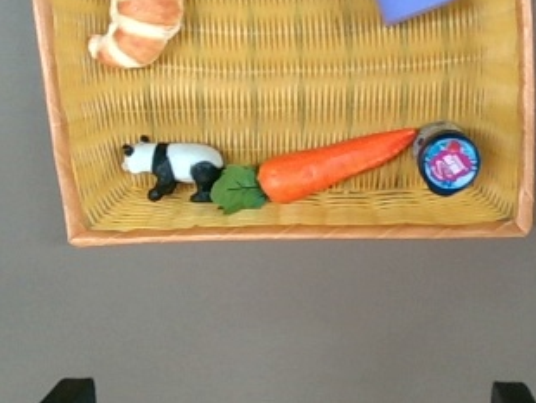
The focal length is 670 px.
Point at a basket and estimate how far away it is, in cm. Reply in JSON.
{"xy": [286, 61], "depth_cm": 60.0}
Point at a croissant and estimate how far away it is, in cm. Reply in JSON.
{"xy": [147, 4], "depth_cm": 55.0}
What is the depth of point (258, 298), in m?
0.637
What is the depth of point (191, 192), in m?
0.605
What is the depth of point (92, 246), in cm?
63.7
